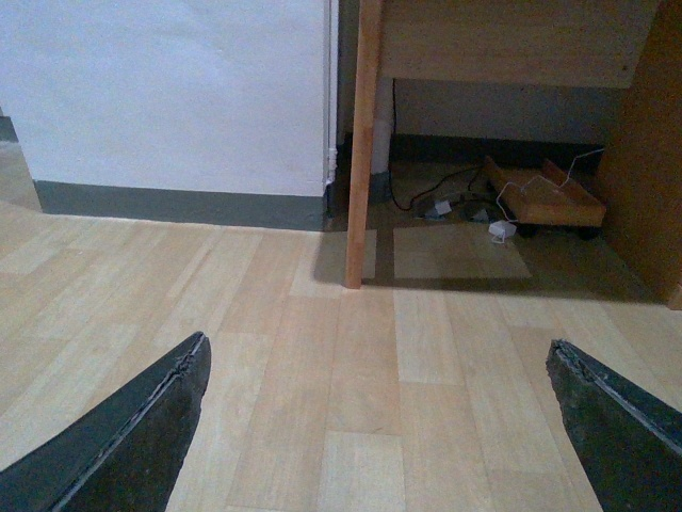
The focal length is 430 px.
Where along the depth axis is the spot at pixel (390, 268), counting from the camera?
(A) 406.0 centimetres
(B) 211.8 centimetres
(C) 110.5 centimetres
(C) 110.5 centimetres
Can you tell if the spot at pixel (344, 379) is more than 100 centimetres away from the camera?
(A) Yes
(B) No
(B) No
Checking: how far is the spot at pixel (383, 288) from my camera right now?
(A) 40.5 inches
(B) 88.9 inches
(A) 40.5 inches
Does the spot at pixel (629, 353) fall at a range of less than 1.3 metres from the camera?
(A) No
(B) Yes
(B) Yes
